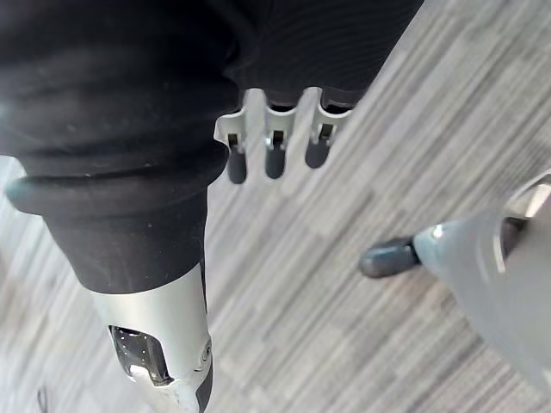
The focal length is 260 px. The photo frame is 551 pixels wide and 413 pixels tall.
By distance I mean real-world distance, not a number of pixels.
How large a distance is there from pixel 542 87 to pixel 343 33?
23.80 inches

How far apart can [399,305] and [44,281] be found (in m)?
1.162

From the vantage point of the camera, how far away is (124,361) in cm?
9.4

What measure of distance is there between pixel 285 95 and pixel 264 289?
528 mm

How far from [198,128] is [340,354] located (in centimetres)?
57.6

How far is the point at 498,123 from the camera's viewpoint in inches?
18.31

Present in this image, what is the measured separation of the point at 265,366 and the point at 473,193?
544mm

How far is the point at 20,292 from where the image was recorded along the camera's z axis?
3.302 ft

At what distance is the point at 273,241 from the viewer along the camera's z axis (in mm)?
594

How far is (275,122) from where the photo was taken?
0.510 ft

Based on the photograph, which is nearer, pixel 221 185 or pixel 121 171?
pixel 121 171

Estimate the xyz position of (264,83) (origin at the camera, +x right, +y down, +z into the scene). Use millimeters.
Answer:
(-1, -51, 100)

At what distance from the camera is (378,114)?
21.19 inches

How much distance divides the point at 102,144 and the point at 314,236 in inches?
20.77

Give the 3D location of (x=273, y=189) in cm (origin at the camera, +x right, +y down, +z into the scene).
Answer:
(1.1, -6.3, 60.5)

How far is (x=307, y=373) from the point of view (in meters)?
0.546

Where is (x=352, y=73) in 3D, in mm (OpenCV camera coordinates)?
(35, -60, 110)

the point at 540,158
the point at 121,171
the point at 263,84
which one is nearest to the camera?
the point at 121,171

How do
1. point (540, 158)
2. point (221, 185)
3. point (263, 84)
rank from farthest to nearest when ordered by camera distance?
point (221, 185)
point (540, 158)
point (263, 84)

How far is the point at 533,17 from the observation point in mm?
456

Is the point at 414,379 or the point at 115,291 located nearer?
the point at 115,291

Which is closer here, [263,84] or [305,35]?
[305,35]

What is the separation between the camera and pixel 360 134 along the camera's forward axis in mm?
547
